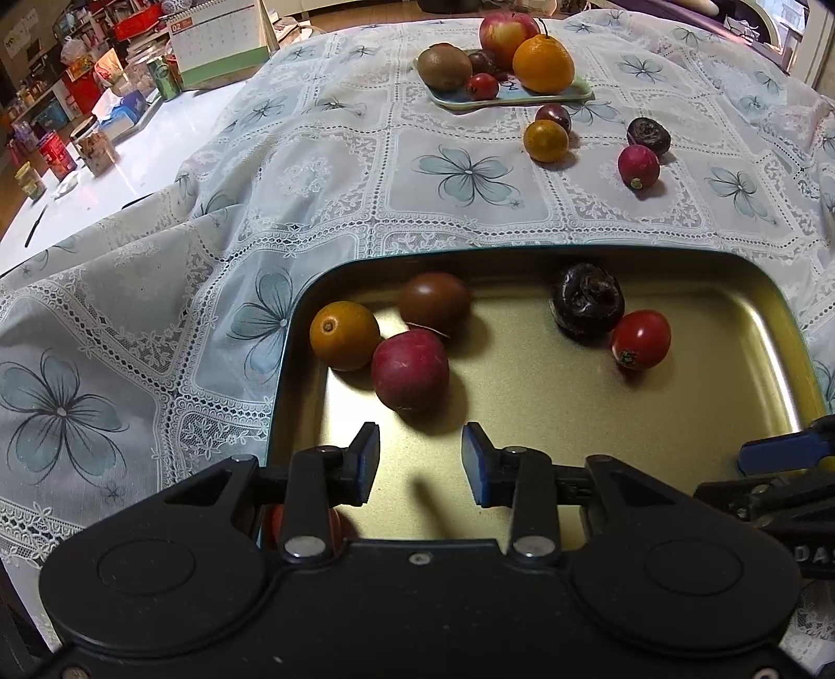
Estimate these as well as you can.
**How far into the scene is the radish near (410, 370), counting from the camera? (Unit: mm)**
~181 mm

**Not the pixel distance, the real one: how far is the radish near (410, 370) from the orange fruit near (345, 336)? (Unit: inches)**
~1.6 in

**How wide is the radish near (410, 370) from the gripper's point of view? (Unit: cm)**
~3.8 cm

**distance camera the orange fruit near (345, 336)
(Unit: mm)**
~195 mm

